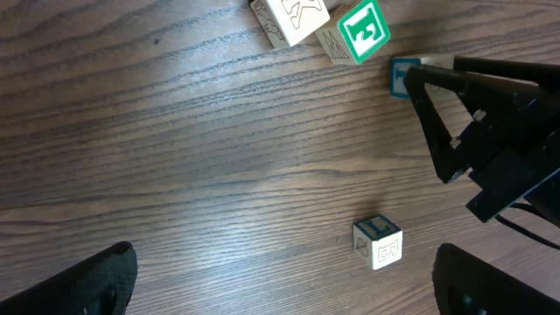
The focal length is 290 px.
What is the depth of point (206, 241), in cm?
20.9
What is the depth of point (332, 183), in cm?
23.3
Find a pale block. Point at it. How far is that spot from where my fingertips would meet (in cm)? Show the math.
Where the fingertips would meet: at (277, 258), depth ≈ 9.5 cm
Pale block: at (378, 235), depth ≈ 23.4 cm
Ahead = object depth − fingertip depth = 23.4 − 9.5 = 13.9 cm
Right of the fingertips ≈ 8.2 cm
Down from the fingertips ≈ 3.0 cm
Total distance = √(ahead² + right² + down²) = √(13.9² + 8.2² + 3.0²) = 16.4 cm
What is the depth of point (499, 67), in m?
0.192
